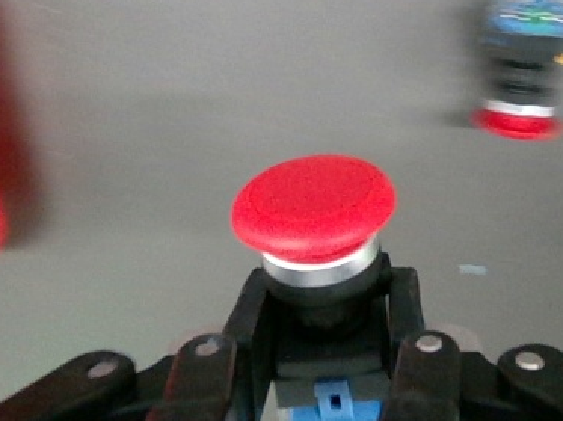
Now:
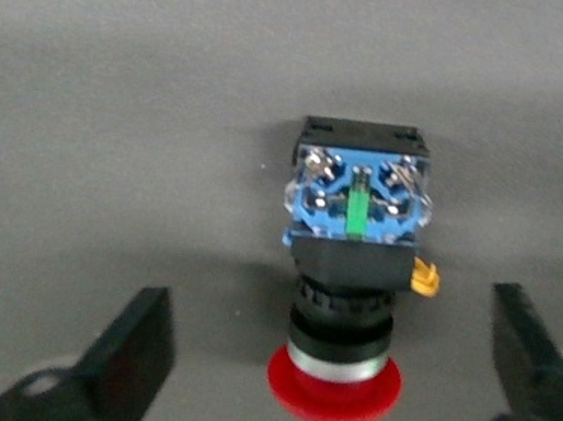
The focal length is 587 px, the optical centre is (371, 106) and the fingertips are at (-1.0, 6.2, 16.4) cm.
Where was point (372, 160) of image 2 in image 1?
out of view
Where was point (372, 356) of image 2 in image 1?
[547, 103]
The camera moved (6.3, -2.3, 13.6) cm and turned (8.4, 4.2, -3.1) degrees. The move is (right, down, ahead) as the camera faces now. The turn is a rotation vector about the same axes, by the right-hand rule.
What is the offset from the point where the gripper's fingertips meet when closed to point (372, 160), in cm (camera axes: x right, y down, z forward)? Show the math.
Match in image 1: out of view, so can't triangulate
Depth by eye ≈ 15.0 cm
Right of the camera = (x − centre x) × depth / focal length = (372 − 371) × 15.0 / 587 = 0.0 cm
Down from the camera = (y − centre y) × depth / focal length = (160 − 106) × 15.0 / 587 = 1.4 cm
From the fingertips = (right, down, depth) − fingertips = (0.0, 1.4, 15.0) − (-1.0, 6.2, 16.4) = (1.0, -4.8, -1.4) cm
Between the fingers? no
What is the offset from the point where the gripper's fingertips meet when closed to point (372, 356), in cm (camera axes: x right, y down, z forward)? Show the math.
Match in image 1: (547, 103)
Lens distortion: small
Corrected for the turn = (547, 103) rotated by (-8.4, -4.2, 3.1) degrees = (500, 197)
Shift in y = 197 − 356 = -159 px
Pixels from centre = 197 − 106 = 91 px
Depth = (focal length × move down − pixels from centre × move ahead) / shift = (587 × (-2.3) − 91 × 13.6) / (-159) = (-1350.1 − 1237.6) / (-159) = -2587.7 / (-159) = 16.3 cm
Right of the camera = (x − centre x) × depth / focal length = (372 − 371) × 16.3 / 587 = 0.0 cm
Down from the camera = (y − centre y) × depth / focal length = (356 − 106) × 16.3 / 587 = 6.9 cm
From the fingertips = (right, down, depth) − fingertips = (0.0, 6.9, 16.3) − (-1.0, 6.2, 16.4) = (1.0, 0.7, -0.1) cm
Between the fingers? yes
